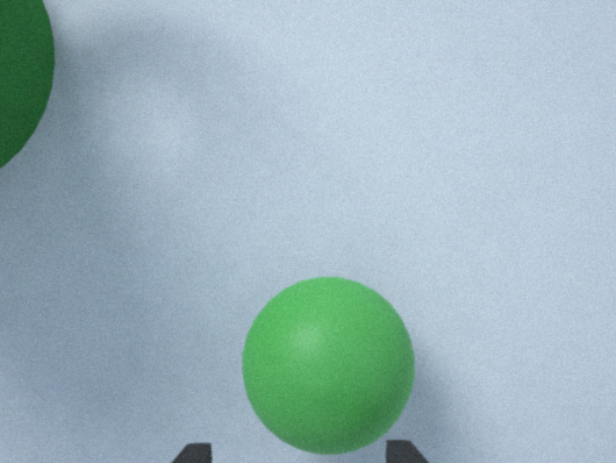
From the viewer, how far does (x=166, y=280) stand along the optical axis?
168 millimetres

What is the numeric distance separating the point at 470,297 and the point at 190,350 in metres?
0.082

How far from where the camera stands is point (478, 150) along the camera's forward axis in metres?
0.157

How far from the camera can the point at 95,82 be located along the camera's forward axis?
166 mm

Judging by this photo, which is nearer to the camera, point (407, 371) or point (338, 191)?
point (407, 371)

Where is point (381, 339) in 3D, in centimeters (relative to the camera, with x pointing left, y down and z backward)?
(-1.7, 2.4, -12.8)

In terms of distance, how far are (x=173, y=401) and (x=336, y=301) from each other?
70 millimetres

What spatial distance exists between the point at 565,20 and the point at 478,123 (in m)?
0.036

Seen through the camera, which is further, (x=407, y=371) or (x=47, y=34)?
(x=47, y=34)

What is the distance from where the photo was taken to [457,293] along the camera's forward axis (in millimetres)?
161

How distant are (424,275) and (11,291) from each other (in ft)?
0.402

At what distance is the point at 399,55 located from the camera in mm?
158

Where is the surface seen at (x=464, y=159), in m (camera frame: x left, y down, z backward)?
(-0.044, -0.020, -0.158)

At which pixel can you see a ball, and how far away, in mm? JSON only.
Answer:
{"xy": [328, 365], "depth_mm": 123}

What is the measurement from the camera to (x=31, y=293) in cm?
17.3

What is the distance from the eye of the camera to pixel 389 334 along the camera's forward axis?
13.0 centimetres

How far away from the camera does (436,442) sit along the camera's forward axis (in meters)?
0.164
